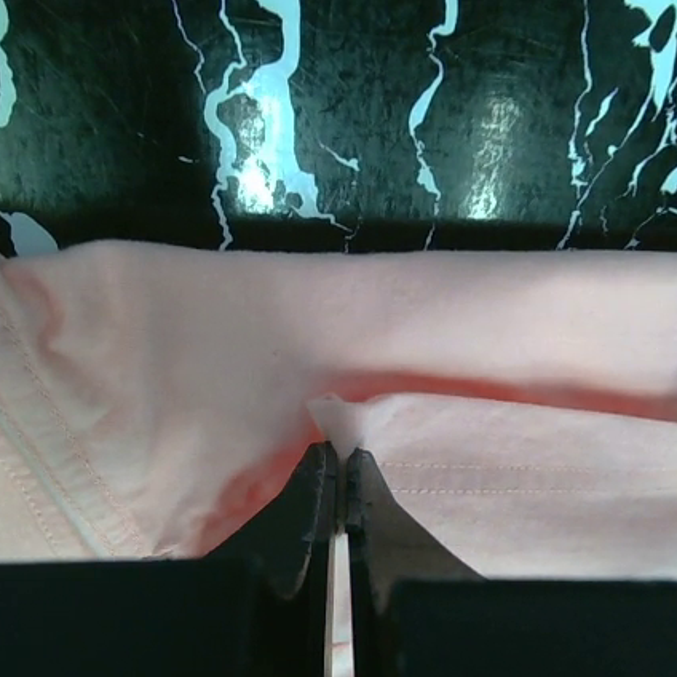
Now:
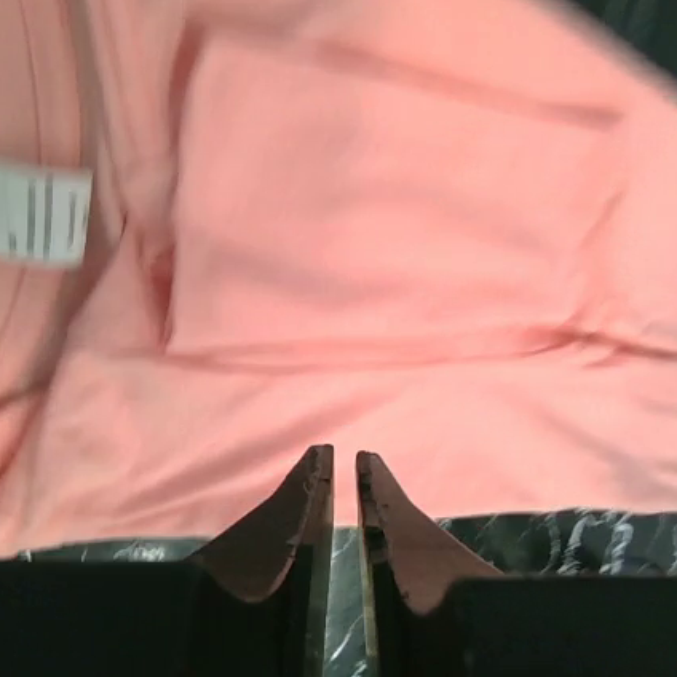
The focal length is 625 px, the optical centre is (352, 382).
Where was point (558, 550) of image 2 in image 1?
out of view
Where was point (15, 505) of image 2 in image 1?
hidden
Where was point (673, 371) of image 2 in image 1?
out of view
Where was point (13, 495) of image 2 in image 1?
hidden
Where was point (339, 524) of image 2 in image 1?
hidden
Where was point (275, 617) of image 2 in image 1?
on the gripper
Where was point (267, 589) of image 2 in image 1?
on the gripper
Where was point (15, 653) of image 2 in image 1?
on the gripper
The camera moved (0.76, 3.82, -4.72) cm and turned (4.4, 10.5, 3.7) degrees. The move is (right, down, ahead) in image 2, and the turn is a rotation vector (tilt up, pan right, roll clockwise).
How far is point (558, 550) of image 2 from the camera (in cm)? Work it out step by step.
Same point in image 1: out of view, so can't triangulate
Depth by eye ≈ 41.1 cm
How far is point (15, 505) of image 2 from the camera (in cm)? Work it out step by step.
Same point in image 1: hidden, so can't triangulate
Depth by eye ≈ 21.0 cm
